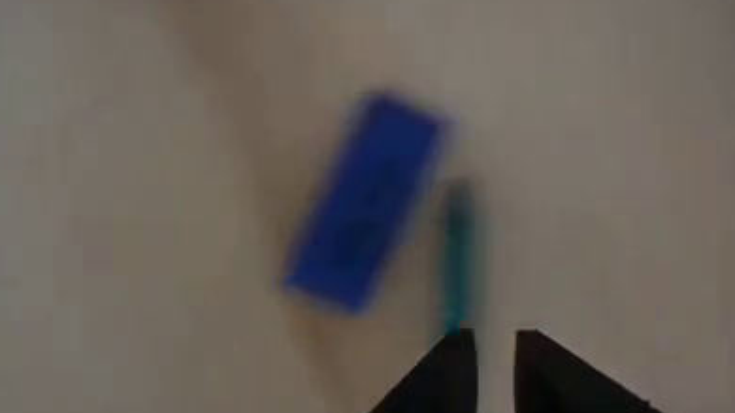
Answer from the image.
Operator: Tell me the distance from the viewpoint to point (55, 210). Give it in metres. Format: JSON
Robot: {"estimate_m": 0.148}
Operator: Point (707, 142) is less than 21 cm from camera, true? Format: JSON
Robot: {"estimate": true}
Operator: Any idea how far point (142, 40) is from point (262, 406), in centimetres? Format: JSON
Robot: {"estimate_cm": 8.8}
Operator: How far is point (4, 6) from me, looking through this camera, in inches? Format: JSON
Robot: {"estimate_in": 5.8}
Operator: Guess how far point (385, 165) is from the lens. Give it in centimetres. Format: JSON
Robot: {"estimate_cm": 14.4}
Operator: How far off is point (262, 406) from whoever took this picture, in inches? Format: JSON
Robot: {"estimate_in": 5.8}
